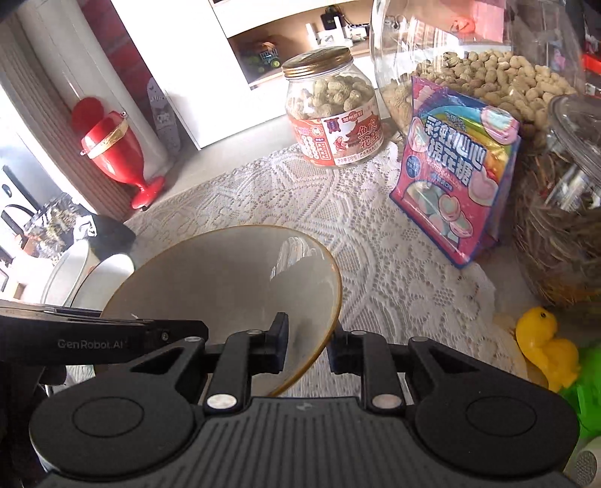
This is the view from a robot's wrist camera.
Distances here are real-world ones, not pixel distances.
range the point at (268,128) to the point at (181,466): 5 ft
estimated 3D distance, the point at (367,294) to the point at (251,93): 5 ft
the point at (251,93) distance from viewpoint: 4 ft
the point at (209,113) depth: 5 ft
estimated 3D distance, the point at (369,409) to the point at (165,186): 5 ft
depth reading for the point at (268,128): 5 ft
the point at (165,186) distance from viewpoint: 5 ft
